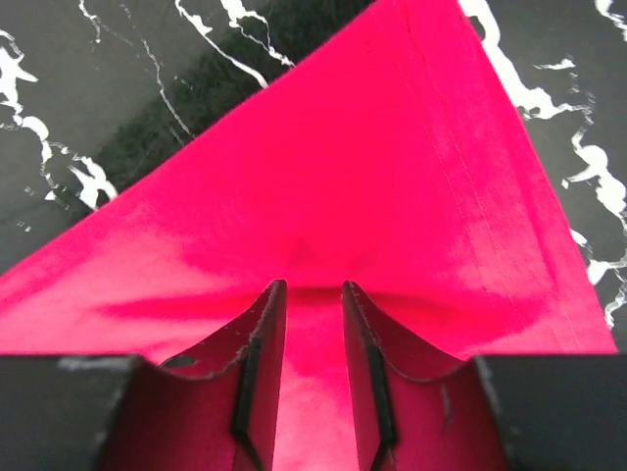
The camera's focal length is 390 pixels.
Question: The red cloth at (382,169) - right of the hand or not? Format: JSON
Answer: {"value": true}

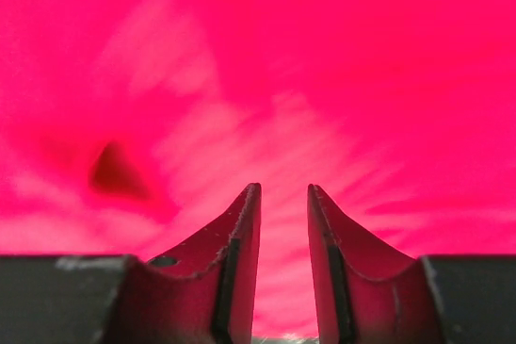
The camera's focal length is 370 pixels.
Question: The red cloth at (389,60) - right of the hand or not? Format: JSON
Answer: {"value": true}

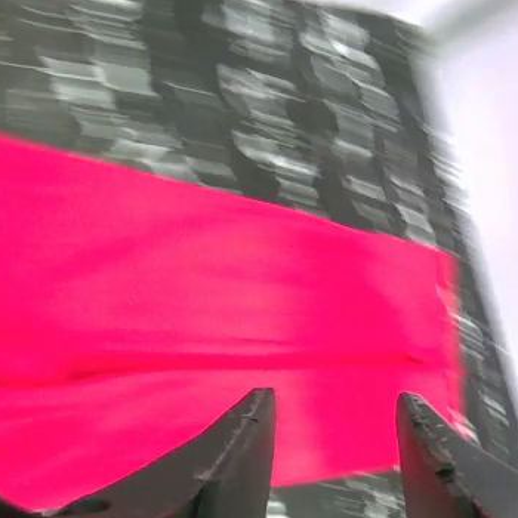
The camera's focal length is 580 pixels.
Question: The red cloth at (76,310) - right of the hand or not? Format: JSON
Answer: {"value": false}

